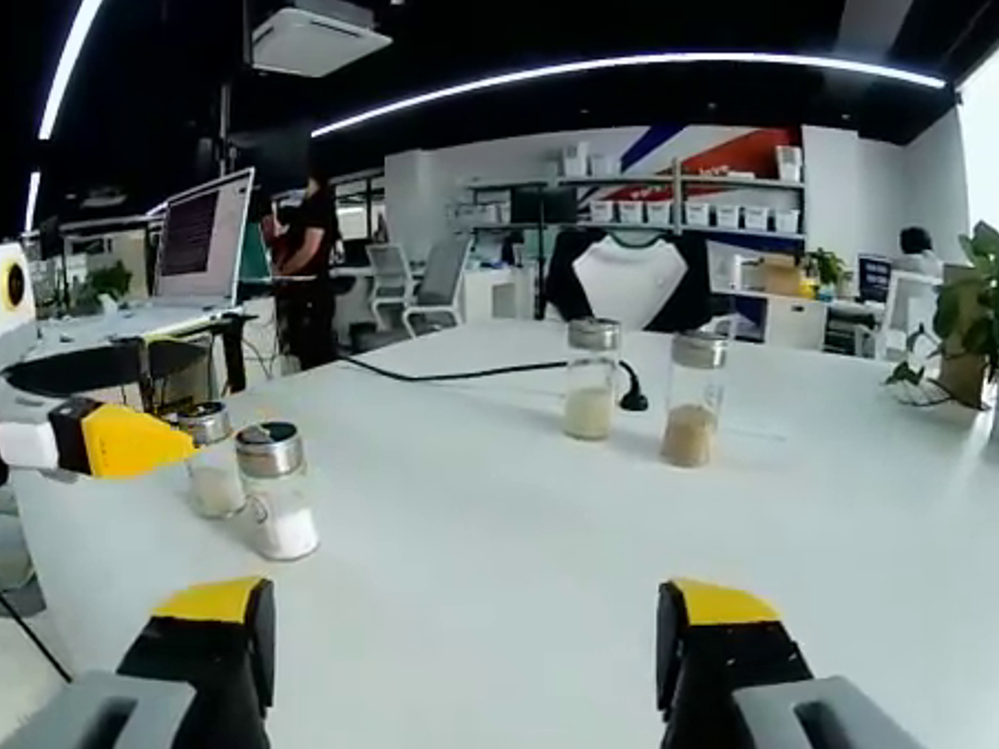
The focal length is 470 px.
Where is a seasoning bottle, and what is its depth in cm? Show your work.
Pixel: (595, 339)
Edge pixels: (588, 439), (595, 320)
Apparent size = √((595 − 588)² + (439 − 320)²) = 119 px
Physical size ≈ 12.2 cm
Depth = focal length × physical size / apparent size = 470 × 12.2 / 119 = 48.2 cm
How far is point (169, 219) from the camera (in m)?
0.81
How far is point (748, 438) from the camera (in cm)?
44.6
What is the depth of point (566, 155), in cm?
485.2
